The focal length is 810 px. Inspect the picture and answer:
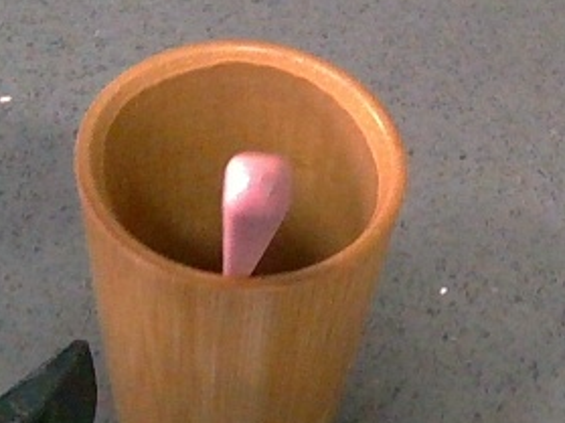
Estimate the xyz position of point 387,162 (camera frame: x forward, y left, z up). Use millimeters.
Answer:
(201, -27, 12)

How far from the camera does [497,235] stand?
35.6 centimetres

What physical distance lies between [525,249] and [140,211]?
0.627 ft

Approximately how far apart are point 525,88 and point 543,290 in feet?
0.433

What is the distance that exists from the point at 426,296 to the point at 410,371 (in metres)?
0.037

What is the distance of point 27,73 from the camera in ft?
1.274

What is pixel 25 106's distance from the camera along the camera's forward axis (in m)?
0.375

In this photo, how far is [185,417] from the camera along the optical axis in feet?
0.737

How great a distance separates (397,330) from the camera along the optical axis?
319mm

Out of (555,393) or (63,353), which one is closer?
(63,353)

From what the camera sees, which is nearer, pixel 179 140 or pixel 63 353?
pixel 63 353

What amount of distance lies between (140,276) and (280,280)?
1.22 inches

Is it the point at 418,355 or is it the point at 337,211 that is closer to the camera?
the point at 337,211

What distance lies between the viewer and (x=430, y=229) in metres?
0.354

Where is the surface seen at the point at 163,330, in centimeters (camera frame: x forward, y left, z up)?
(19.3, 2.8, -2.8)

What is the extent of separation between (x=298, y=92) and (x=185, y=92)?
0.102 ft

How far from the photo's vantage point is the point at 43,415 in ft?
0.288

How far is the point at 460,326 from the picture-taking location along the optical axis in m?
0.324

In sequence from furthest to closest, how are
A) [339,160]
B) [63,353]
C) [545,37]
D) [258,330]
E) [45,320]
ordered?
1. [545,37]
2. [45,320]
3. [339,160]
4. [258,330]
5. [63,353]

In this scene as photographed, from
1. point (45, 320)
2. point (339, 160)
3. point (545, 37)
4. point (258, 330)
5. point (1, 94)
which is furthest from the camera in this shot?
point (545, 37)

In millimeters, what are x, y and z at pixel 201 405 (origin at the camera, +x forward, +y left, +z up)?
(216, 21, -51)

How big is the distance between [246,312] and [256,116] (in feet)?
0.245

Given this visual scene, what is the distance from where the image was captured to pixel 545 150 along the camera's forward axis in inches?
15.49
